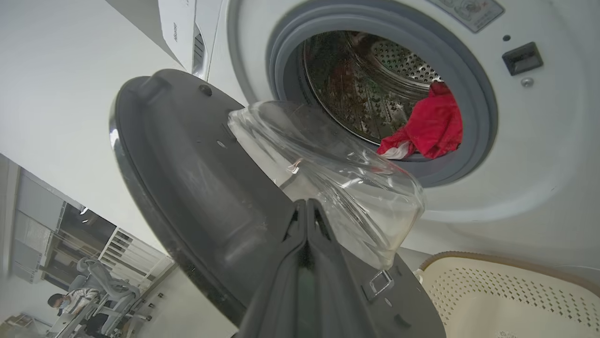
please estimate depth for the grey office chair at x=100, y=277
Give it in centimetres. about 235.4 centimetres
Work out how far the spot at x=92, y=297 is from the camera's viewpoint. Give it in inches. about 93.5 inches
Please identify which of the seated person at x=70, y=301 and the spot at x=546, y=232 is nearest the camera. the spot at x=546, y=232
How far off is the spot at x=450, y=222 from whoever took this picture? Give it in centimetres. about 43.0 centimetres
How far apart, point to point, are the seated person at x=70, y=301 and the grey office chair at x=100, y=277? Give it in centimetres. about 48.9 centimetres
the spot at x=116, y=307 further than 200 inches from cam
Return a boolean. false
